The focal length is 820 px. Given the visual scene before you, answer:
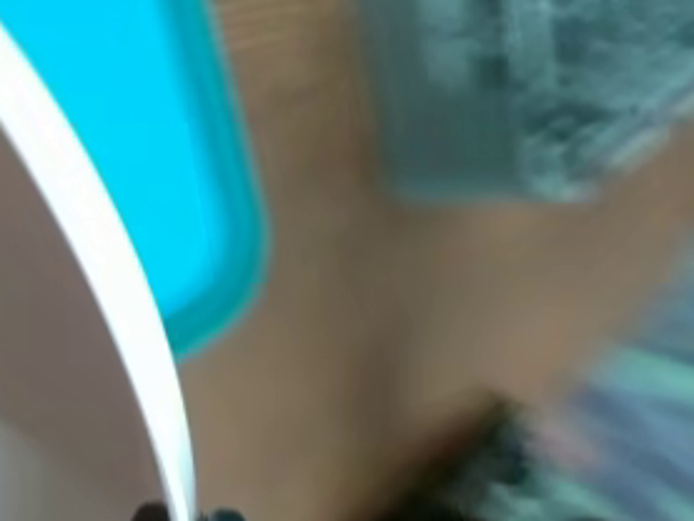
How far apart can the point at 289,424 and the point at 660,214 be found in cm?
56.9

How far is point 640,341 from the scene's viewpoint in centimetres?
92.2

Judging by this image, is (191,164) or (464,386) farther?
(464,386)

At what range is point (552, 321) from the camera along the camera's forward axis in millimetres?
757

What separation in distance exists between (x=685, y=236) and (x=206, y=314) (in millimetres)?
717

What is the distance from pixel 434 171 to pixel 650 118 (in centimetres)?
16.3

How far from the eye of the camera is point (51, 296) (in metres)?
0.09

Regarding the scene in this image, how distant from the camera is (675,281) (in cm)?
97.2

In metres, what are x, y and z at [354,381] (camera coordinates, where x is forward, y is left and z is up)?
(0.546, -0.003, -0.080)

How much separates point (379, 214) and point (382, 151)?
4.2cm

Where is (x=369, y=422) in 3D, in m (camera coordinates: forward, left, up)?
(0.563, -0.013, -0.109)

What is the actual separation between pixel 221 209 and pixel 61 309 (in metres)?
0.33

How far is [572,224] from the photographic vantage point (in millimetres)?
763

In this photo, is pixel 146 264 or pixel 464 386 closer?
pixel 146 264

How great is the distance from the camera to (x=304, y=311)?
497 mm

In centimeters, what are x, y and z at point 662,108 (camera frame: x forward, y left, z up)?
(60.0, -20.9, 10.3)

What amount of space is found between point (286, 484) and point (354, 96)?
242 millimetres

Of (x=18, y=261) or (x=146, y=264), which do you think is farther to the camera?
(x=146, y=264)

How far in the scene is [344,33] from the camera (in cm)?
49.4

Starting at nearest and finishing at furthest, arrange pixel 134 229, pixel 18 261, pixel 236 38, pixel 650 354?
pixel 18 261, pixel 134 229, pixel 236 38, pixel 650 354

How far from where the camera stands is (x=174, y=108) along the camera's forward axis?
398 mm

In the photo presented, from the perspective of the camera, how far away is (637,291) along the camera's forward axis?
89.9 centimetres

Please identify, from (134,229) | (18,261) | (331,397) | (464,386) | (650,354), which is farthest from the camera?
(650,354)
